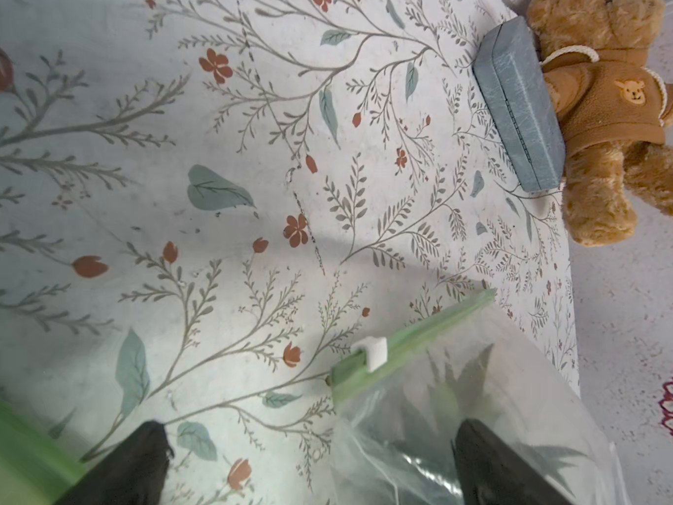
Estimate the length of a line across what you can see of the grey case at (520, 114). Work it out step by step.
Real size ≈ 16.2 cm
Edge pixels: (495, 28), (542, 189)
Size in pixels = √((542 - 495)² + (189 - 28)²) = 168 px
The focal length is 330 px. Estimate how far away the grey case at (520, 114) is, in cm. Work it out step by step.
Distance from the camera = focal length · real size / size in pixels = 330 · 16.2 / 168 = 31.8 cm
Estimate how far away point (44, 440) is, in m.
0.10
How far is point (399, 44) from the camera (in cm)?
23.3
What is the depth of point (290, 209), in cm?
17.0
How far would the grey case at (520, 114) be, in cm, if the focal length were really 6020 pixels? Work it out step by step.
Distance from the camera = focal length · real size / size in pixels = 6020 · 16.2 / 168 = 580.5 cm
